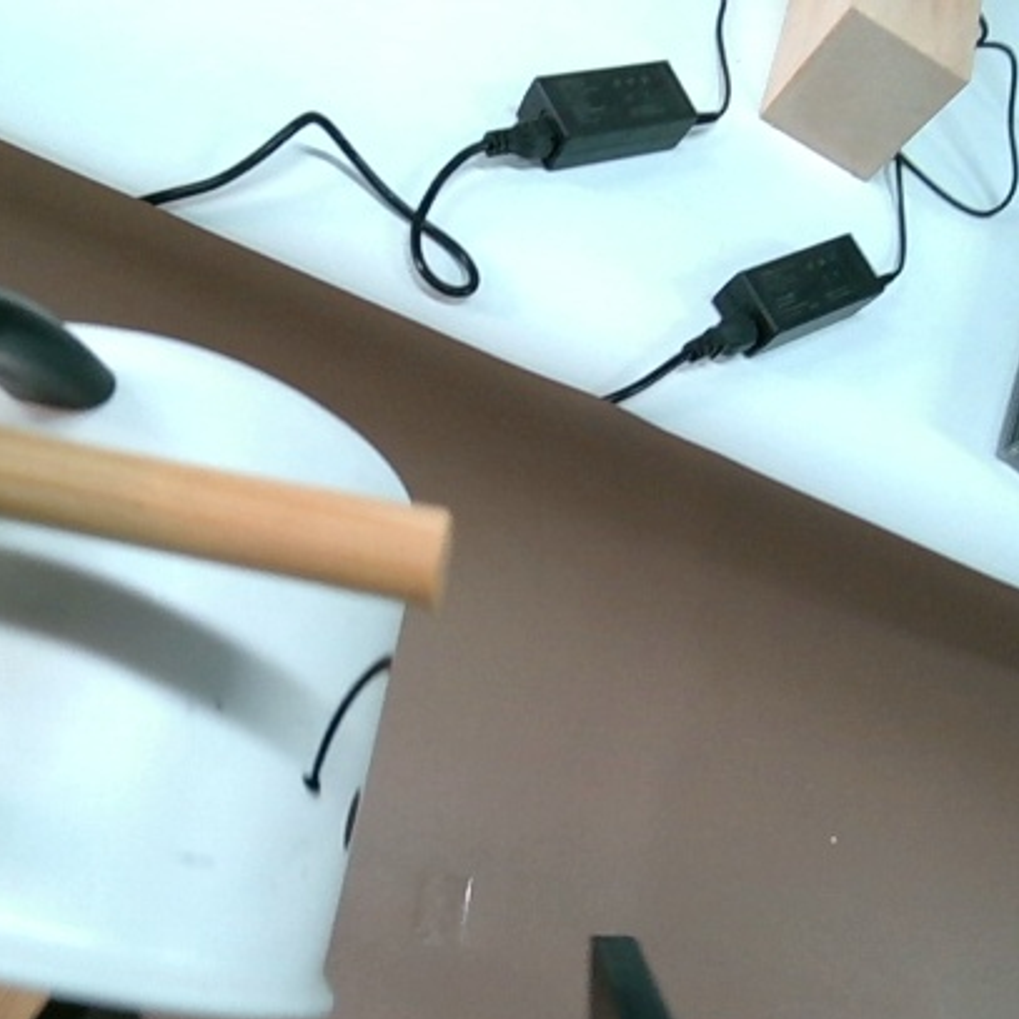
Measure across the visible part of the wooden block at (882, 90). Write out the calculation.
Actual span ≈ 12.4 cm
Opposite edges: (764, 90), (960, 90)
Apparent span = 960 - 764 = 196 px
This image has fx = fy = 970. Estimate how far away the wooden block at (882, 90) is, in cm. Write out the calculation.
Depth = focal length · actual span / apparent span = 970 · 12.4 / 196 = 61.4 cm
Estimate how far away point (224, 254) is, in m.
0.486
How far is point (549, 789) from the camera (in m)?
0.454
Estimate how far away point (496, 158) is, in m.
0.590
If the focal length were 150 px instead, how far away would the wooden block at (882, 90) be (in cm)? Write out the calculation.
Depth = focal length · actual span / apparent span = 150 · 12.4 / 196 = 9.5 cm
